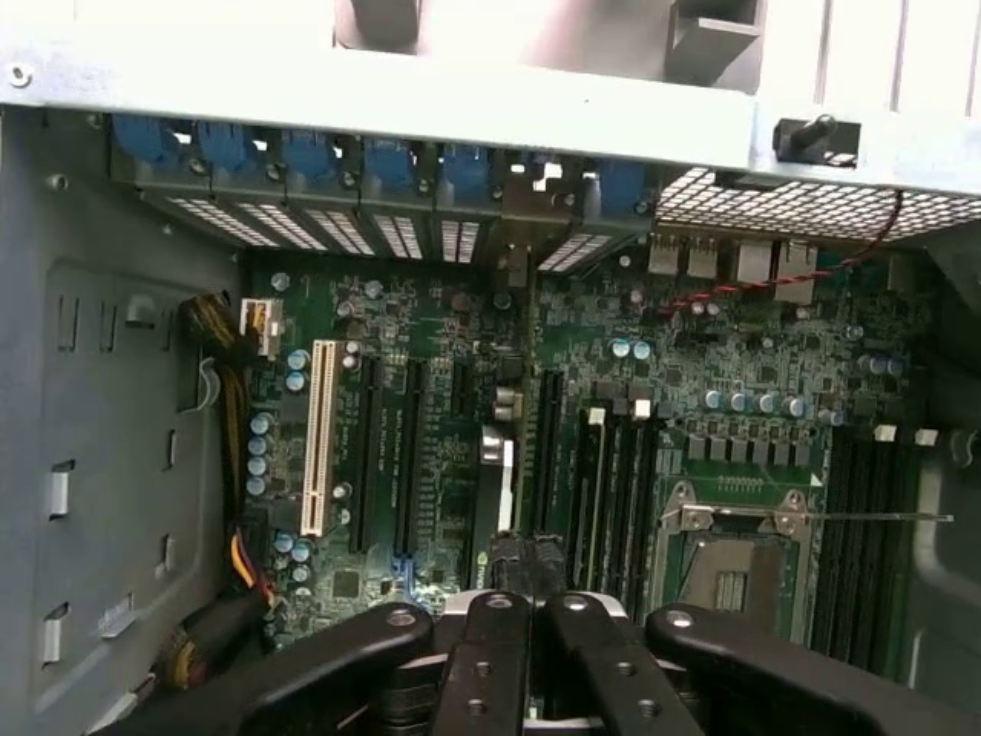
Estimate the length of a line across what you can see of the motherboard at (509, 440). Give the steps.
Actual span ≈ 29.7 cm
Opposite edges: (250, 441), (900, 439)
Apparent span = √((900 - 250)² + (441 - 439)²) = 650 px
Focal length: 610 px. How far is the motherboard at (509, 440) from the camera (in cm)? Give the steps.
Distance from the camera = focal length · actual span / apparent span = 610 · 29.7 / 650 = 27.9 cm
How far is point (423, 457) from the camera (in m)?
0.28
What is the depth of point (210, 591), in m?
0.26
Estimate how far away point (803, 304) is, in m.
0.26
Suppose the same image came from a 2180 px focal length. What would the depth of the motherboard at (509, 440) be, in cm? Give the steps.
Distance from the camera = focal length · actual span / apparent span = 2180 · 29.7 / 650 = 99.6 cm
